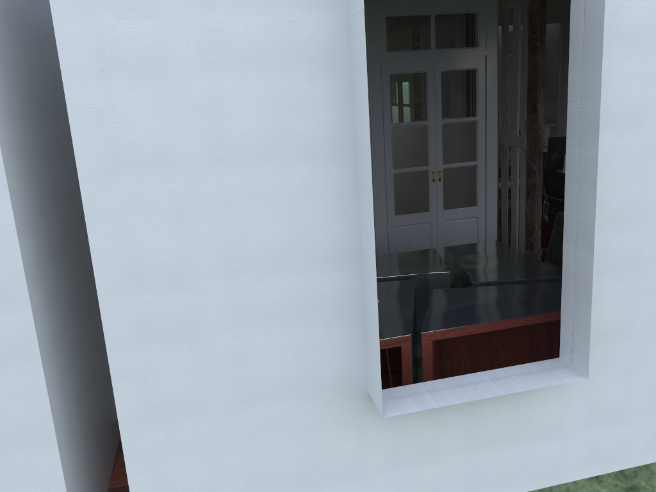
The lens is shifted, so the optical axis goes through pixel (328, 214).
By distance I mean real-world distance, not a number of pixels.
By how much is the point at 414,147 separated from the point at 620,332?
9.70 feet

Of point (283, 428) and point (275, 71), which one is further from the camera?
point (283, 428)

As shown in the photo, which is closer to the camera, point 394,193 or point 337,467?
point 337,467

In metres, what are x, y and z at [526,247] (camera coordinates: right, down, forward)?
(2.00, 0.34, 5.71)

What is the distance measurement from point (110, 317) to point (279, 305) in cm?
65

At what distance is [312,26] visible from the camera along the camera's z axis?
6.96ft

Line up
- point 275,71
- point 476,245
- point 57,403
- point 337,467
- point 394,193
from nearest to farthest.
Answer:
point 275,71 → point 57,403 → point 337,467 → point 476,245 → point 394,193

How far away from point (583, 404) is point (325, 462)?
1.30 meters

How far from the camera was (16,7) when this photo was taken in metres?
2.34

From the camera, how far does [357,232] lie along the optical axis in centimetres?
233

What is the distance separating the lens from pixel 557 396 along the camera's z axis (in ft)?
8.97

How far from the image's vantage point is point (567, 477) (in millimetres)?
2852

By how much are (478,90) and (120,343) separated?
4.24 m

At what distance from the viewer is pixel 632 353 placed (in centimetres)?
278

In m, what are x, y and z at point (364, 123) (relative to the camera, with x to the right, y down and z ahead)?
(0.14, -0.34, 2.09)

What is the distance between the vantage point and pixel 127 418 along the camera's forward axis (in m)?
2.28

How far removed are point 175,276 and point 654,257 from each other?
2198 millimetres

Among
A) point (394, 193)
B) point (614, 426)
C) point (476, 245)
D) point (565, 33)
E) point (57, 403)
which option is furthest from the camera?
point (565, 33)

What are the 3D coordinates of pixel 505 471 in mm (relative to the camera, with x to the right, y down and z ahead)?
(861, 1252, 2757)

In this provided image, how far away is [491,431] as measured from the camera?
2.69 m

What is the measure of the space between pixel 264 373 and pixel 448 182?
142 inches

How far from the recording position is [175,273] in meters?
2.20

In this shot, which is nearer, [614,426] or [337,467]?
[337,467]
